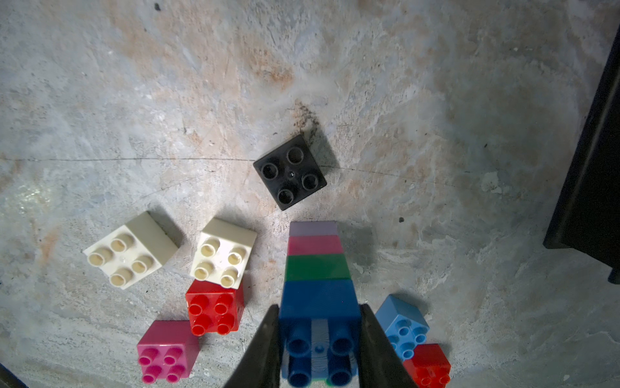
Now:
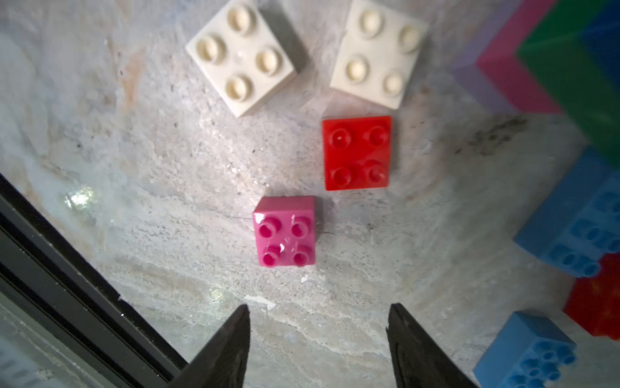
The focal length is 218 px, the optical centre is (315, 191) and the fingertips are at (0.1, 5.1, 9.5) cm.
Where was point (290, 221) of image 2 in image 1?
[164, 354]
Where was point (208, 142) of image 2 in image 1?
[110, 284]
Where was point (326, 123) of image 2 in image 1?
[188, 295]
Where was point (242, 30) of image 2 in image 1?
[123, 248]
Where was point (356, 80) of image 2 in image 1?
[202, 278]
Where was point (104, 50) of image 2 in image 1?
[27, 226]
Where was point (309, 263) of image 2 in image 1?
[180, 379]
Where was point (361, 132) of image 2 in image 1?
[212, 302]
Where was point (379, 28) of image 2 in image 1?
[214, 253]
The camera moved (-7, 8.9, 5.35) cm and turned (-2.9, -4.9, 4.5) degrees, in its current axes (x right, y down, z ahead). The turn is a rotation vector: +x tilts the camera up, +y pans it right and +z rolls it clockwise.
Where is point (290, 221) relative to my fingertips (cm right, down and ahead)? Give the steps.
In image 1: (164, 354)
Lens distortion: small, but non-square pixels can throw off triangulation
Depth by eye ≈ 11.2 cm
Right of the camera = (x - centre x) * depth / focal length = (290 - 315) * 11.2 / 218 = -1.3 cm
Down from the camera = (y - centre y) * depth / focal length = (221 - 191) * 11.2 / 218 = 1.5 cm
From the fingertips = (right, down, depth) - fingertips = (-1.3, 1.5, 11.2) - (0.1, 5.1, 9.5) = (-1.4, -3.6, 1.7) cm
Would closing now pinch that exact spot? no
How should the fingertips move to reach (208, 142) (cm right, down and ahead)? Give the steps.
In image 1: (110, 284)
Lens distortion: small, but non-square pixels can throw off triangulation
Depth by eye ≈ 11.7 cm
Right of the camera = (x - centre x) * depth / focal length = (208 - 315) * 11.7 / 218 = -5.7 cm
Down from the camera = (y - centre y) * depth / focal length = (142 - 191) * 11.7 / 218 = -2.6 cm
From the fingertips = (right, down, depth) - fingertips = (-5.7, -2.6, 11.7) - (0.1, 5.1, 9.5) = (-5.8, -7.7, 2.2) cm
Would closing now pinch that exact spot? no
